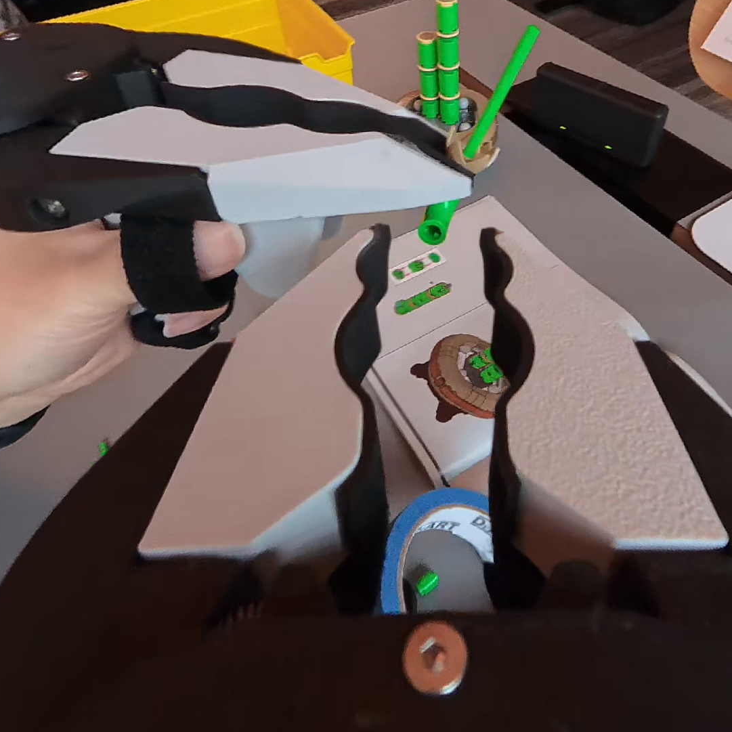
Estimate the extra distance from the camera to the yellow bin at (x=244, y=11) compared with the stalk at (x=499, y=89).

0.420 m.

Give me the range from the camera to the bamboo model at (x=446, y=49).

0.379 m.

I'm checking: the black box at (x=597, y=113) further than 0.3 m from the camera? Answer yes or no.

Yes.

Tell me the distance from the camera to the point at (x=114, y=389).

0.407 m.

Tell me the distance between the yellow bin at (x=244, y=11) and the open booklet at (x=463, y=338).

0.462 m.

Is distance camera to the open booklet at (x=463, y=338) smaller than 0.2 m? Answer yes or no.

No.

